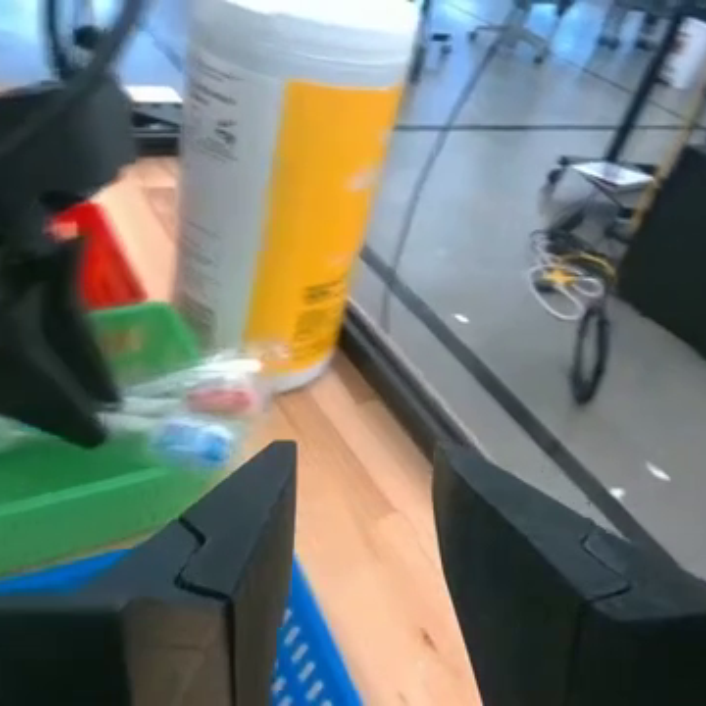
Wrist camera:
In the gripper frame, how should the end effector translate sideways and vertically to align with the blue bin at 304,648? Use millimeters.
The gripper should go 16 millimeters left and 122 millimeters down.
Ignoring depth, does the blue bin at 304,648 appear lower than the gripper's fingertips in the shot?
Yes.
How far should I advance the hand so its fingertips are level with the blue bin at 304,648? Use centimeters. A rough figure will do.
Approx. 8 centimeters.
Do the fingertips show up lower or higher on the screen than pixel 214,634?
The fingertips are higher in the picture.
